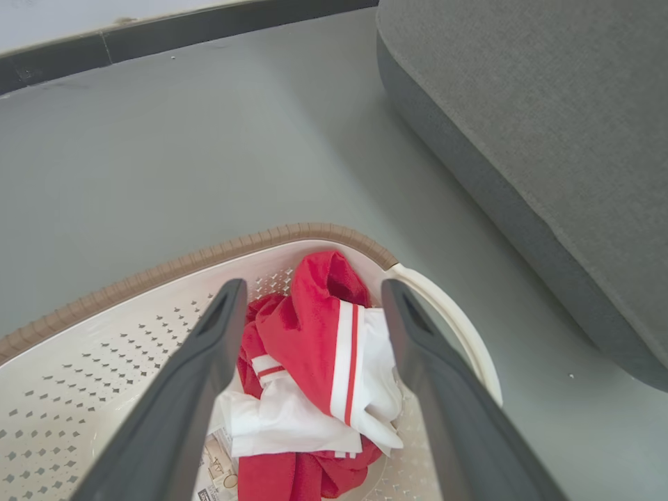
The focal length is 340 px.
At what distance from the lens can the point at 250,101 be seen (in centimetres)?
51.3

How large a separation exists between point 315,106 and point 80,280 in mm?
399

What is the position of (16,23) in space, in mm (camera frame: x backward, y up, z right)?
(-387, 280, -388)

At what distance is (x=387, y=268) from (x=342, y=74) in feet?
1.492

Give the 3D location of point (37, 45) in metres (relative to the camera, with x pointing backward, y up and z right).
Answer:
(-0.418, 0.269, -0.385)

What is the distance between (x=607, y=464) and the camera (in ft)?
1.284

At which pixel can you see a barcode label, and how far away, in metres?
(217, 473), 0.306 metres

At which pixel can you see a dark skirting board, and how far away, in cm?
(16,66), 41.9 cm

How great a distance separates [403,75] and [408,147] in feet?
0.383

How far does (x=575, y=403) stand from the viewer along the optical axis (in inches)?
16.35

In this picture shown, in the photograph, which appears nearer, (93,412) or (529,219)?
(93,412)

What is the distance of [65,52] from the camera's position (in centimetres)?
44.2

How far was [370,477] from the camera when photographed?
0.289m

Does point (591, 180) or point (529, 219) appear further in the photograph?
point (529, 219)

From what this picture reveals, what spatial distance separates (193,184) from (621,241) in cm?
46.4

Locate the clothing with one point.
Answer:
[307, 334]

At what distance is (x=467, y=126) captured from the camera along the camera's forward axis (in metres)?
0.384

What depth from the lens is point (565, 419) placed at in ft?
1.327

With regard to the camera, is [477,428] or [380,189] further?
[380,189]

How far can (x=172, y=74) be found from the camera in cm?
50.6
